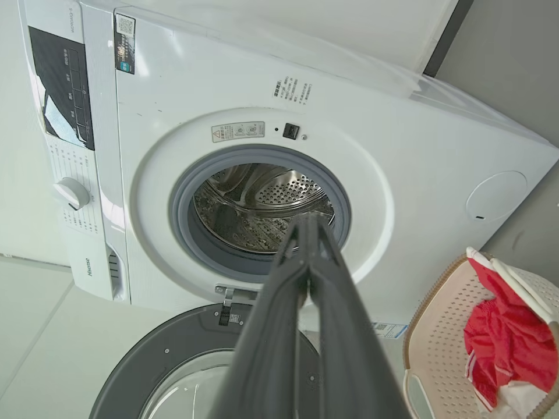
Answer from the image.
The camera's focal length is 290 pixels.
Quick check: how far is the surface at (360, 267) from the surface at (90, 128)? Reply in plain English. Roughly 55.4 cm.
Identify whichever of the surface at (243, 279) and the surface at (18, 213) lies farther from the camera. Reply in plain English. the surface at (18, 213)
Depth to the surface at (180, 374), please. Reply in plain English. Close to 58.0 cm.
Please determine whether the surface at (0, 90) is closer to the camera than the surface at (90, 53). No
Would you say the surface at (360, 267) is behind the surface at (90, 128), depth-wise, from the camera's view? Yes
Next, the distance between the surface at (243, 279) and the surface at (0, 90). Reply in plain English. Around 111.5 cm.
